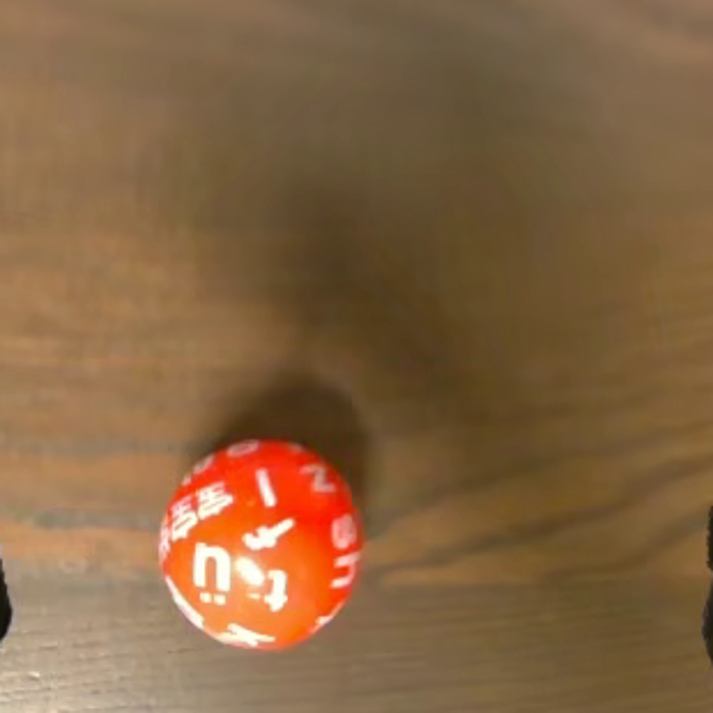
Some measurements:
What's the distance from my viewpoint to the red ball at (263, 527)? 0.206 metres.
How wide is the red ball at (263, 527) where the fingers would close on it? 0.059 metres.
